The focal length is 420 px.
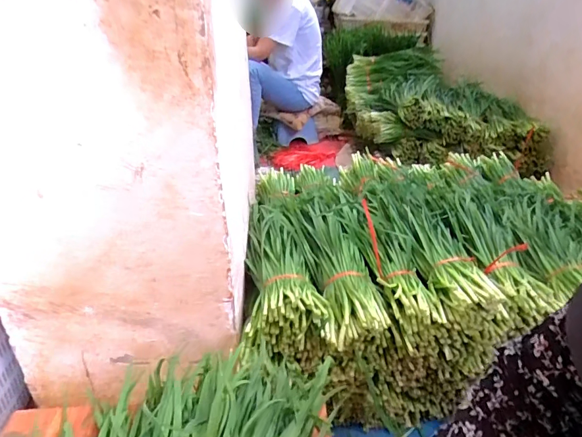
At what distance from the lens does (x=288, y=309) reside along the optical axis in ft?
2.20

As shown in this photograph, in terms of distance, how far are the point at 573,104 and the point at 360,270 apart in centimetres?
150.3

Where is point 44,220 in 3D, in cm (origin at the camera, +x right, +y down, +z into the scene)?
(-34.8, 0.2, 59.2)

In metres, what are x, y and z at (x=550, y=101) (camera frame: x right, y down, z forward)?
(1.094, -0.492, 1.770)

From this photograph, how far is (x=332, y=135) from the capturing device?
217.1 centimetres

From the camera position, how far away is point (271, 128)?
6.615 ft

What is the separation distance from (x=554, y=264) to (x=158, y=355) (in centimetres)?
77.9

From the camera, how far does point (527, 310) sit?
695mm

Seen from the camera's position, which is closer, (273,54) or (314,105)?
(273,54)

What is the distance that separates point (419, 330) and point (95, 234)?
1.696ft

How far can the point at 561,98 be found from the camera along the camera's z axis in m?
1.76

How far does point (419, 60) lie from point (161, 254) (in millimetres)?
2099

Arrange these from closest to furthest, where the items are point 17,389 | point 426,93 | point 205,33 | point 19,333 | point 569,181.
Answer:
point 205,33 < point 19,333 < point 17,389 < point 569,181 < point 426,93

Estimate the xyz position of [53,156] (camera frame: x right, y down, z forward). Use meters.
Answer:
(-0.312, -0.081, 0.553)

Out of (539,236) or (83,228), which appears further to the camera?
(539,236)

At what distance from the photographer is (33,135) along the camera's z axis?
0.55m

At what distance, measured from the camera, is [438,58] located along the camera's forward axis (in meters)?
2.36

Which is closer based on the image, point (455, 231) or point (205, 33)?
point (205, 33)

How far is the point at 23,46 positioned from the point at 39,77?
3.8 centimetres

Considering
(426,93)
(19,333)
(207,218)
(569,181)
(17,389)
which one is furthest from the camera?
(426,93)

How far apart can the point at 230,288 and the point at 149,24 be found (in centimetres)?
38.9

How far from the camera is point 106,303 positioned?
0.68 metres

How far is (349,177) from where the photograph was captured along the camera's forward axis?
47.99 inches
